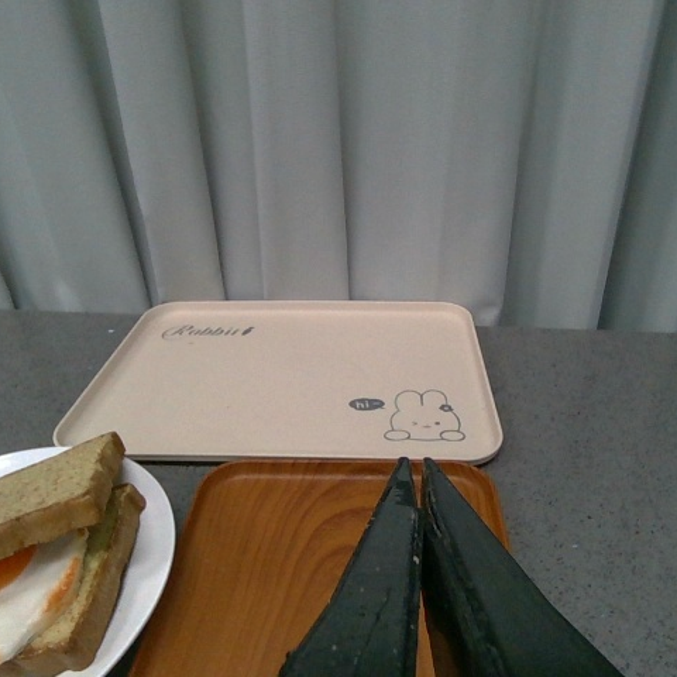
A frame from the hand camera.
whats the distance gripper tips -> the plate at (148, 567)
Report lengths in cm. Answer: Around 29.3 centimeters to the plate at (148, 567).
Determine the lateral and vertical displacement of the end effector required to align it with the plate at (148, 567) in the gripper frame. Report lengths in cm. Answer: The in-plane displacement from the gripper axis to the plate at (148, 567) amounts to 13.3 centimeters to the left and 21.6 centimeters down.
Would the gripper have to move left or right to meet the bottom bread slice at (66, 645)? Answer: The answer is left.
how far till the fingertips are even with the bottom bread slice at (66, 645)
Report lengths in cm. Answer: About 8.9 centimeters along the axis.
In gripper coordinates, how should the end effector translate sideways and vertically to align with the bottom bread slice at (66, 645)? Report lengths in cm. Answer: Shift 15.2 centimeters to the left and 19.9 centimeters down.
